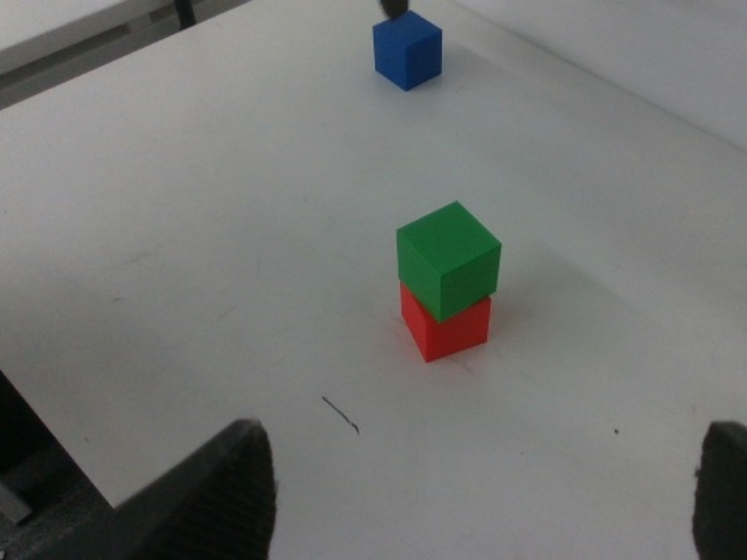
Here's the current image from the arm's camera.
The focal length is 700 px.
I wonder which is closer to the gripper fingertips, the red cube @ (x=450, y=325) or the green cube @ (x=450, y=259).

The green cube

